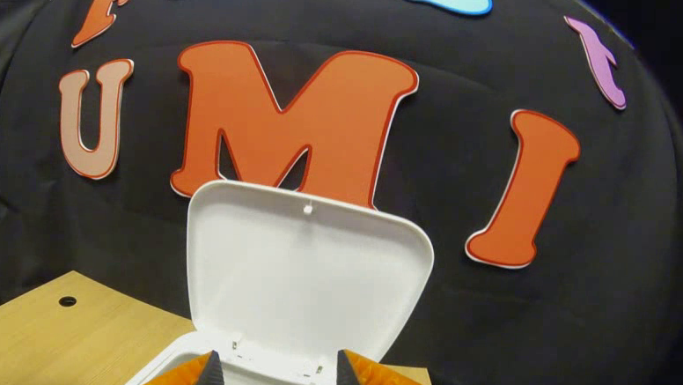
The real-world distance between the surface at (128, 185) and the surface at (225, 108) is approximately 27.1 cm.
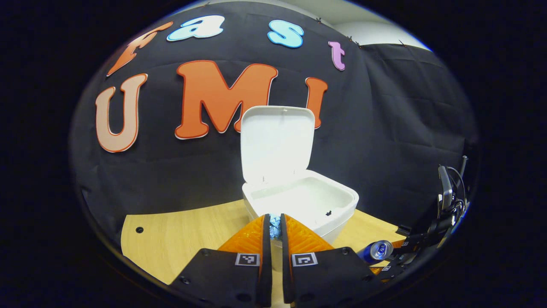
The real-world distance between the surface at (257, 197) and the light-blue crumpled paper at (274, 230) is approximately 23.0 cm.
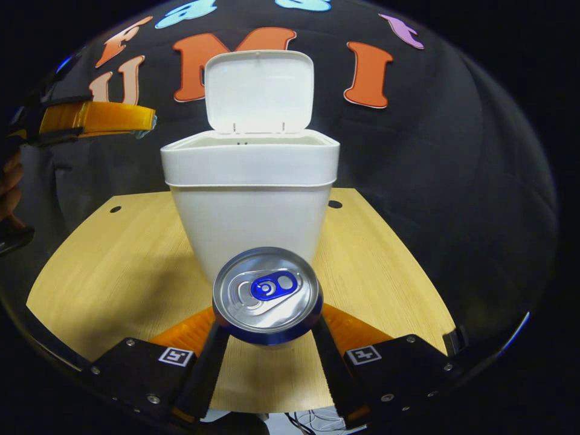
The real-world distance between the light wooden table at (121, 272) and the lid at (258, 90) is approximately 52.4 cm.
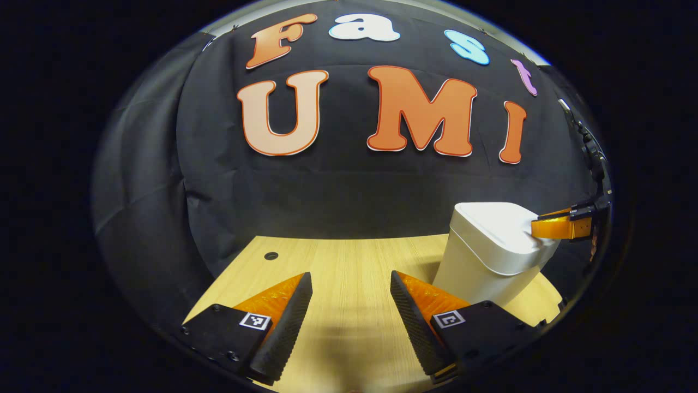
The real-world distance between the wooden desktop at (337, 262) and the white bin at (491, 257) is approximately 49.4 cm.
